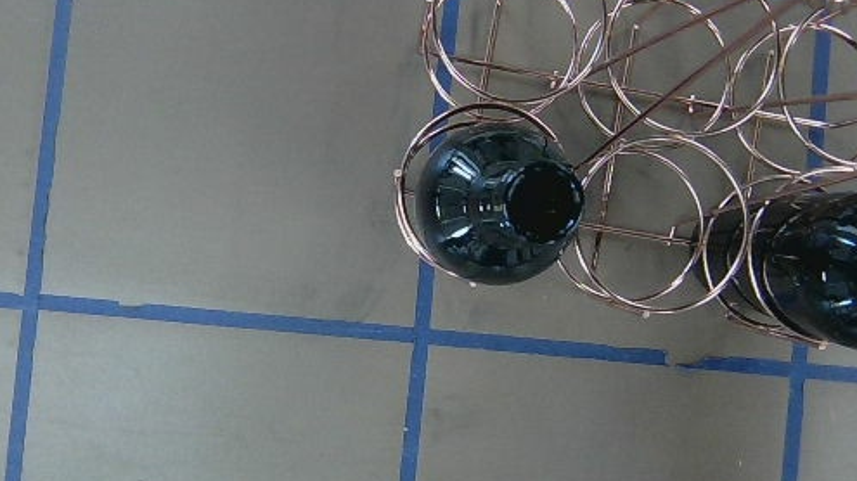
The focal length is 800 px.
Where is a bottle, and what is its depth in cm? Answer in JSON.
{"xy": [499, 199], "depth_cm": 25.5}
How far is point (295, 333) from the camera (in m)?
0.500
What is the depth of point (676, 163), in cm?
50.2
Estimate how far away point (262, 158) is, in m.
0.502
